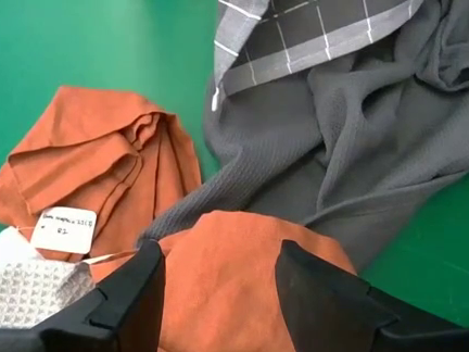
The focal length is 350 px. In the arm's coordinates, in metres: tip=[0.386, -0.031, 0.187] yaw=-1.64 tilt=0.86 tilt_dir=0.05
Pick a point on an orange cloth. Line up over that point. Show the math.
Orange cloth: pixel (216, 283)
Going straight down, the gripper lands at: (230, 314)
Error right in the image ≈ -0.006 m
Error up in the image ≈ 0.016 m
Image right, in the arm's axes = (cos(yaw), sin(yaw)) = (cos(-1.64), sin(-1.64)) = (-0.069, -0.998)
Image up, in the arm's axes = (-sin(yaw), cos(yaw)) = (0.998, -0.069)
Move = error right × image right + error up × image up = -0.006 × (-0.069, -0.998) + 0.016 × (0.998, -0.069) = (0.016, 0.005) m
Goal = tip + move = (0.386, -0.031) + (0.016, 0.005) = (0.402, -0.026) m
Distance to move = √(0.016² + 0.005²) = 0.017 m
Lined up to begin with (within 0.02 m)? 0.017 < 0.02, so yes
